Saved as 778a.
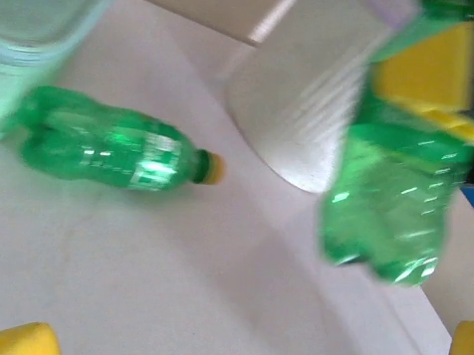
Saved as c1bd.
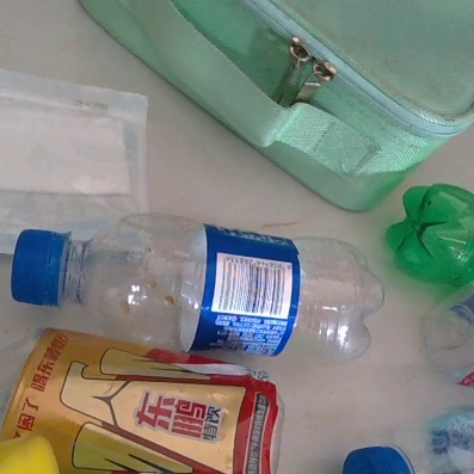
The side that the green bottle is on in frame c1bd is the right.
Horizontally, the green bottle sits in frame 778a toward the left.
